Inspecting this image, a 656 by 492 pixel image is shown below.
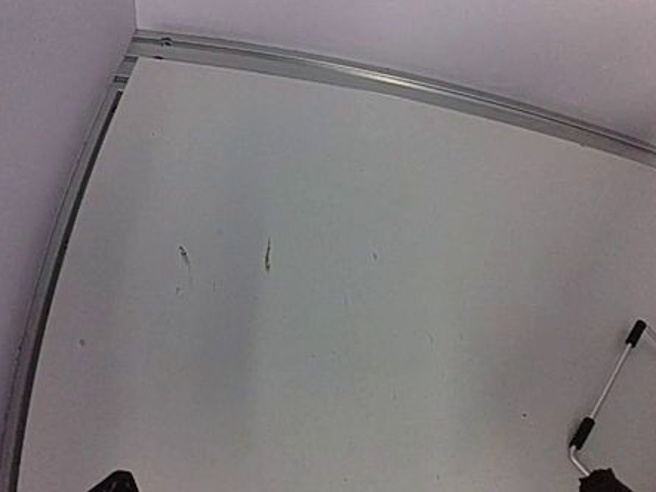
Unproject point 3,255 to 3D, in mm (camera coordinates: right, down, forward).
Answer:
(-217, 6, 290)

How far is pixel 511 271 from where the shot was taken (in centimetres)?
41.0

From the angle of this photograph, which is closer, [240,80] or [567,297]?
[567,297]

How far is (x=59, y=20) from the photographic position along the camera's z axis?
0.308m

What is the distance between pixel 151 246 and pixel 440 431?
0.824ft

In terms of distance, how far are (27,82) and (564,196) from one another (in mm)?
476

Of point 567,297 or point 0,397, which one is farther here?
point 567,297

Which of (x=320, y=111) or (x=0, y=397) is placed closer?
(x=0, y=397)

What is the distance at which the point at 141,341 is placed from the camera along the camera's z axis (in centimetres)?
33.1

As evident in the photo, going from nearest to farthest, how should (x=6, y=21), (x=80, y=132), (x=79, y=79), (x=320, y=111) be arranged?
(x=6, y=21), (x=79, y=79), (x=80, y=132), (x=320, y=111)

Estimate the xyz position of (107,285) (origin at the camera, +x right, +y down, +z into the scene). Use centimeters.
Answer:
(-16.1, 2.8, 34.4)

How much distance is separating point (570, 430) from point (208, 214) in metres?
0.336

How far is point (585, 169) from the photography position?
0.487m

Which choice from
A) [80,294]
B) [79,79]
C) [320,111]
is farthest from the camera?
[320,111]

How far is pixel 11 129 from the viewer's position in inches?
10.92

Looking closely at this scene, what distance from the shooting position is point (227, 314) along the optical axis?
1.152 ft

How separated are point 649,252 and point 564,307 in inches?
5.81

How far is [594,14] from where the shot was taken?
415 millimetres

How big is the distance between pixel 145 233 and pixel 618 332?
41.3cm

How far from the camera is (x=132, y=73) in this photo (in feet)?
1.439

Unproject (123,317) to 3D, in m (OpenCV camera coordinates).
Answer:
(-0.145, 0.050, 0.336)

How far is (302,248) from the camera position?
1.264 feet

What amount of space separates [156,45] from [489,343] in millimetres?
428
